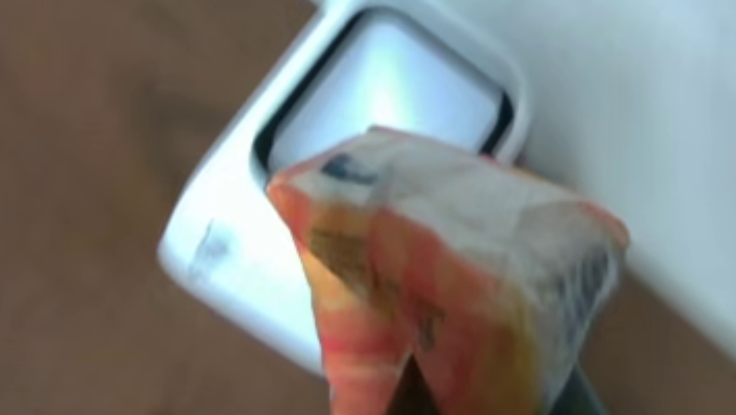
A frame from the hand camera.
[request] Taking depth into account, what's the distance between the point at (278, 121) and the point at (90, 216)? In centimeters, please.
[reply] About 9.3cm
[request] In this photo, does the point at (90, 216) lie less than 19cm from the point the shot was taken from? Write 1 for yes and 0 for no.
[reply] 0
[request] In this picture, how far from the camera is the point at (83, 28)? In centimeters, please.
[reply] About 30.5cm
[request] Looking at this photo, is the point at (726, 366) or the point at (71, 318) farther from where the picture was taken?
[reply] The point at (726, 366)
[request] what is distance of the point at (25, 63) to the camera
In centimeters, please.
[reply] About 29.1cm
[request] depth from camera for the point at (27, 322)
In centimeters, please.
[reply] About 25.9cm
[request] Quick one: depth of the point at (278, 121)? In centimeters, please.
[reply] About 23.5cm
